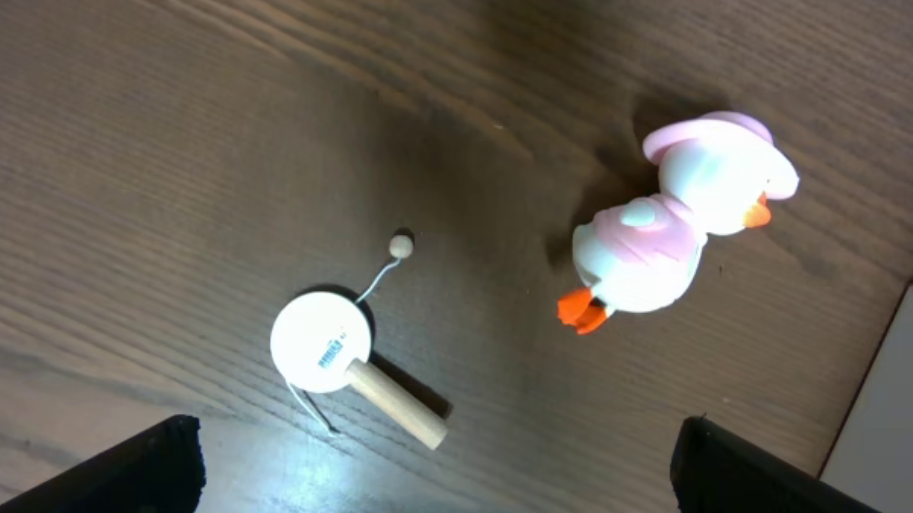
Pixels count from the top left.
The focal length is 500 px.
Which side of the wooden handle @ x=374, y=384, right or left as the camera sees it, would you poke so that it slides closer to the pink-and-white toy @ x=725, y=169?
left
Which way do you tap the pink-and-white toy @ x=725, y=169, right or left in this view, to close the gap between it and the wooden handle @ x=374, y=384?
left
